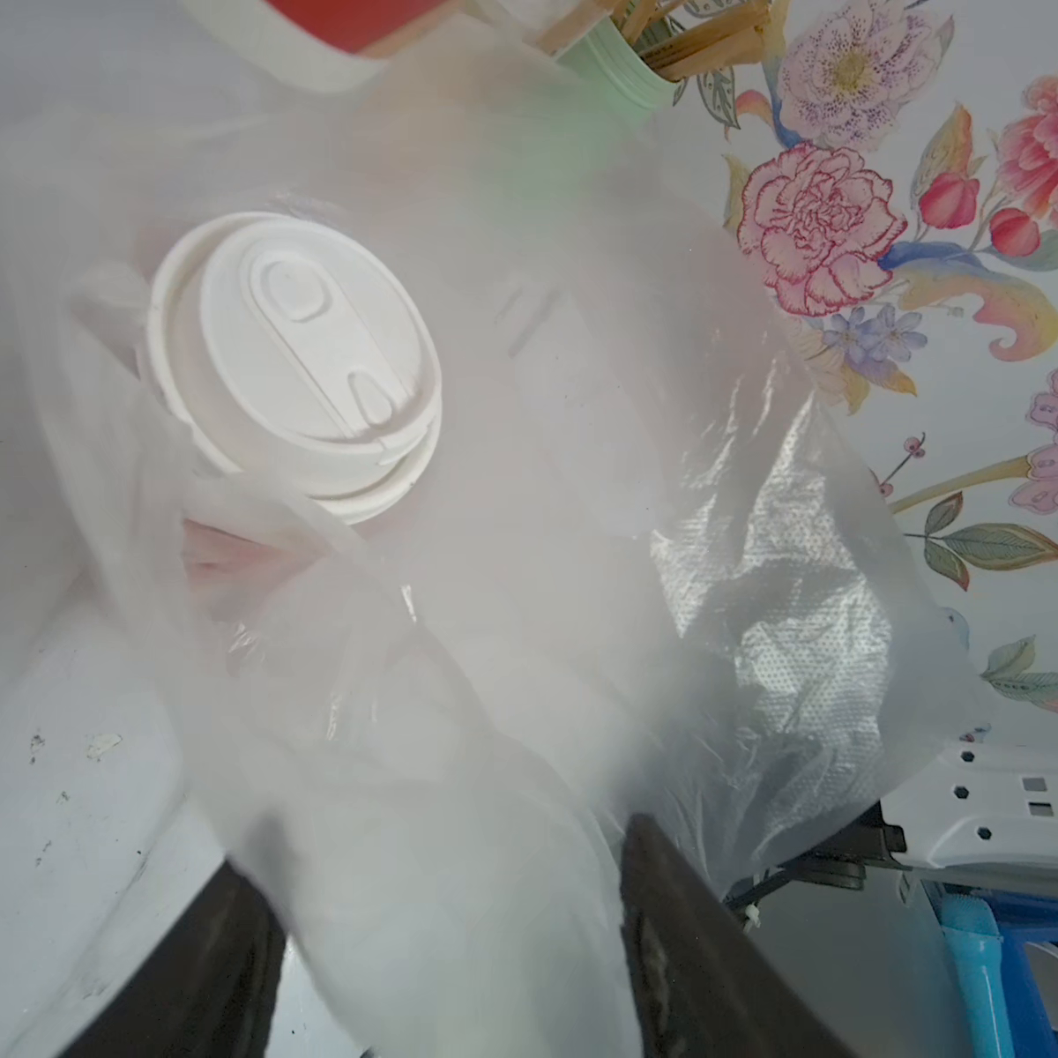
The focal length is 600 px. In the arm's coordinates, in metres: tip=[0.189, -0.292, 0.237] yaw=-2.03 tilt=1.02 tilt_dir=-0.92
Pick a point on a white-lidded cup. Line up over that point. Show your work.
White-lidded cup: at (321, 324)
Spot straight below the gripper: (162, 807)
Offset right in the image ≈ -0.014 m (as if seen from straight overhead; perspective puts the point's pixel right of the landing spot)
Offset up in the image ≈ 0.121 m
Image right, in the arm's axes = (cos(yaw), sin(yaw)) = (cos(-2.03), sin(-2.03)) = (-0.443, -0.896)
Image up, in the arm's axes = (-sin(yaw), cos(yaw)) = (0.896, -0.443)
Move = offset right * image right + offset up * image up = -0.014 * (-0.443, -0.896) + 0.121 * (0.896, -0.443) = (0.115, -0.041) m
Target = tip + move = (0.189, -0.292) + (0.115, -0.041) = (0.304, -0.333) m
Length of the move = sqrt(0.115^2 + (-0.041)^2) = 0.122 m
Lined up already (within 0.02 m)? 0.122 >= 0.02, so no
